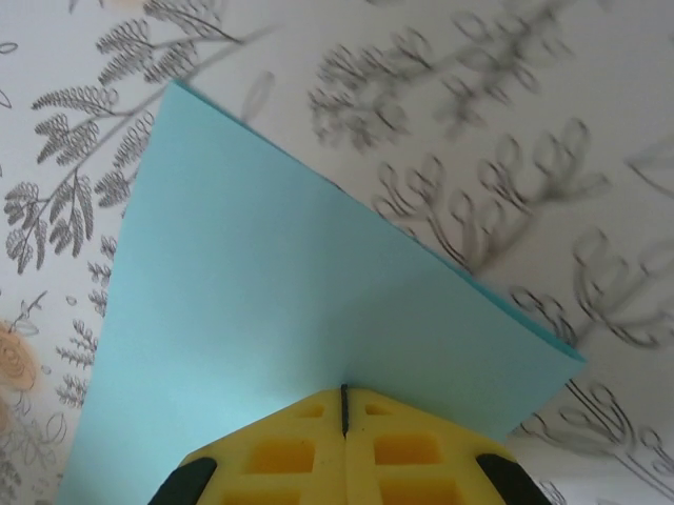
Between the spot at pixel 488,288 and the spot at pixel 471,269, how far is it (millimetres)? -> About 4 mm.
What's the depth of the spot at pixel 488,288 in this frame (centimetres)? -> About 7.3 cm.
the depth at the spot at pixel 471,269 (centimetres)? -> About 7.3 cm.
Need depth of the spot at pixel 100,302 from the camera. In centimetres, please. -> About 11.6 cm.
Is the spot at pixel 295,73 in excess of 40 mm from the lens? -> Yes.
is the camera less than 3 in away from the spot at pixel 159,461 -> No.
